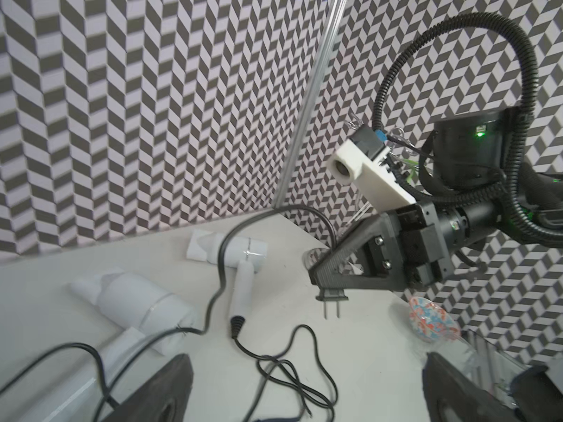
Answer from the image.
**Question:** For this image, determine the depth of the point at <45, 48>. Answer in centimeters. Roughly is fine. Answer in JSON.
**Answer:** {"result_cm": 35}

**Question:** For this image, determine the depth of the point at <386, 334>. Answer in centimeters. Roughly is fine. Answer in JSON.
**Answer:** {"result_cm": 50}

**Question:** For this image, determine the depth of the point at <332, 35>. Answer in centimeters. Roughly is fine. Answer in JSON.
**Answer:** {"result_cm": 73}

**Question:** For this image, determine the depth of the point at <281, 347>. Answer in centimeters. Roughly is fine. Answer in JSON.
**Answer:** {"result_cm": 39}

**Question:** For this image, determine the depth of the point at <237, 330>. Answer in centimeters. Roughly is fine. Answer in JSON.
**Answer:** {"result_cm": 38}

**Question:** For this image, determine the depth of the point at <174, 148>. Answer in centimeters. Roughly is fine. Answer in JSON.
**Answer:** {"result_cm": 55}

